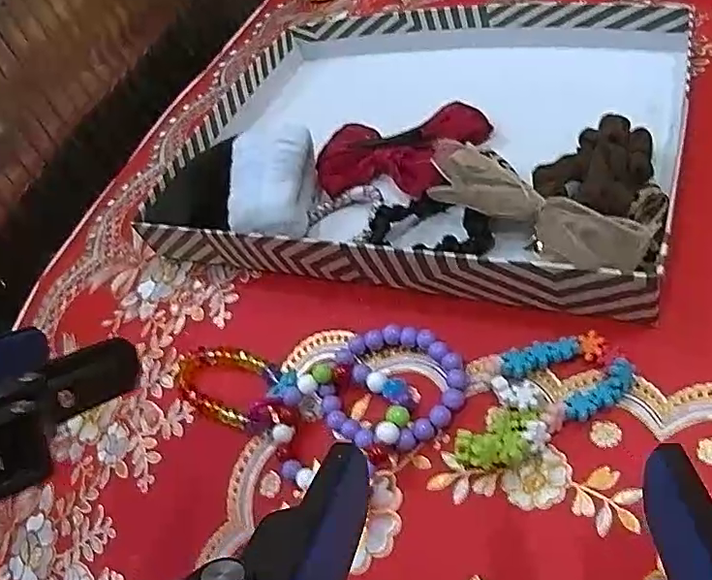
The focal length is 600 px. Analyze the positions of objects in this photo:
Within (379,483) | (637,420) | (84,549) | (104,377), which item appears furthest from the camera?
(84,549)

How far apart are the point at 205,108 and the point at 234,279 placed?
0.801ft

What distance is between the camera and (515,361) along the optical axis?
243 mm

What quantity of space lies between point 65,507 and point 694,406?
344 mm

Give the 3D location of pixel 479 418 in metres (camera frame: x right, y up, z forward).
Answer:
(0.051, -0.054, 0.245)

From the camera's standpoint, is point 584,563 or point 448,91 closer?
point 584,563

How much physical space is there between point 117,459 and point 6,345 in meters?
0.128

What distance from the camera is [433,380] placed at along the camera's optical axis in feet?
0.873

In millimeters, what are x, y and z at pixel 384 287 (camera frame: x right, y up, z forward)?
(14, 1, 310)

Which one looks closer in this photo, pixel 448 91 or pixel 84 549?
pixel 84 549

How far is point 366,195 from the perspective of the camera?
1.121 ft

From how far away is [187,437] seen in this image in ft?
1.006

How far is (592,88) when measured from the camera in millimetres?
342

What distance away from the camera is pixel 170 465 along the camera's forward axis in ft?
0.985

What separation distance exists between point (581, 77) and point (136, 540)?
1.255 ft

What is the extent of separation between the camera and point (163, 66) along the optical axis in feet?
2.239

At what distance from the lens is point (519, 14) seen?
0.377 m

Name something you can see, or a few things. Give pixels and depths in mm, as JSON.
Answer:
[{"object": "striped box", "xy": [395, 268], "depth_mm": 284}]
